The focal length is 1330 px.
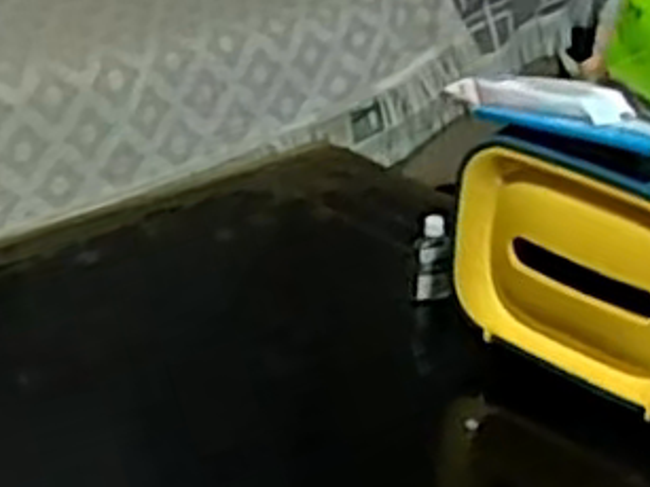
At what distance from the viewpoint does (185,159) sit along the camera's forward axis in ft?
5.246

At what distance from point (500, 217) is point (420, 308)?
124mm

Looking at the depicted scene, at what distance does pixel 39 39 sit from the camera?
59.76 inches

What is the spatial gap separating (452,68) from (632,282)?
46.76 inches

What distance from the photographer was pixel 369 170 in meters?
1.044

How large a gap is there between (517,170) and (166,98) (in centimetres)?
87.1

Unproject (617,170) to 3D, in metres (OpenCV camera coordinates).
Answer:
(0.159, -0.040, 0.713)

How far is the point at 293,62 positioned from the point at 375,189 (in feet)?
2.300

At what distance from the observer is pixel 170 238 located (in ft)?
3.167

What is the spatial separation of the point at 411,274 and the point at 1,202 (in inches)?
27.18

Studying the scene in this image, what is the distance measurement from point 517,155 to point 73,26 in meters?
0.933

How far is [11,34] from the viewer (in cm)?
152.1

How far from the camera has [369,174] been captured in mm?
1040

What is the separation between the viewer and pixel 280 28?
168.6 cm

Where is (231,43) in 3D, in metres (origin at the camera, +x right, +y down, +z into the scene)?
(-0.111, -0.242, 1.629)

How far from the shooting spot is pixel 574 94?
0.748 meters

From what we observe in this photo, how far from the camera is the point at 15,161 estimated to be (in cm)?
144.0

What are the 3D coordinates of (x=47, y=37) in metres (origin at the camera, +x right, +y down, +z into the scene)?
(-0.307, -0.230, 1.521)
